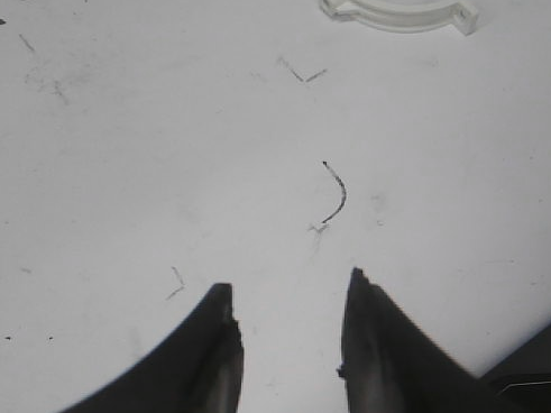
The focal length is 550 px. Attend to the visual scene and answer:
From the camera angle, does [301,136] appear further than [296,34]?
No

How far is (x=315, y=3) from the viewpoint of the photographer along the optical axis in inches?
15.57

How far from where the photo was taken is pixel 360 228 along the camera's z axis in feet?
1.067

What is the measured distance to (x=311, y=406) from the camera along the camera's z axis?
288 mm

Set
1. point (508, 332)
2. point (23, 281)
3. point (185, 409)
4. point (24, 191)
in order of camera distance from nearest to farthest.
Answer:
point (185, 409) → point (508, 332) → point (23, 281) → point (24, 191)

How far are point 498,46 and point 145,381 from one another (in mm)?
362

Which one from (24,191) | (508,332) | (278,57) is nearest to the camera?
(508,332)

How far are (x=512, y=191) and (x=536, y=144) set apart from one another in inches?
1.50

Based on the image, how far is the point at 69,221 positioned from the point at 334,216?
160 mm

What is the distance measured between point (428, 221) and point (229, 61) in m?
0.173

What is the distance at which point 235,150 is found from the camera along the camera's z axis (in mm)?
352

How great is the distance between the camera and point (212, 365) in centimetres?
9.2

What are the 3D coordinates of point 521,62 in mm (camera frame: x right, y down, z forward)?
(165, -97, 364)

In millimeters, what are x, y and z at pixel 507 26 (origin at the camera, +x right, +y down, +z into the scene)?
(161, -125, 376)

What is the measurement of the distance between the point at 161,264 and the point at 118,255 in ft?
0.086

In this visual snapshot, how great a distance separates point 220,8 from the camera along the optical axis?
0.399 metres

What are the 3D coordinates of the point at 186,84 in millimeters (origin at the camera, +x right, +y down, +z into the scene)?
(-60, -82, 374)

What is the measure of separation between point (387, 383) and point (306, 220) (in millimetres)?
240

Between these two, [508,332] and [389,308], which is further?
[508,332]

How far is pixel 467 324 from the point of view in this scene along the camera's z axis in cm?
29.9

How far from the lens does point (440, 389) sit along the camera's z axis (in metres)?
0.078

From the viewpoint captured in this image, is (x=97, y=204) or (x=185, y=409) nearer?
(x=185, y=409)

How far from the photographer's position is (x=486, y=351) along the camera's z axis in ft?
0.960
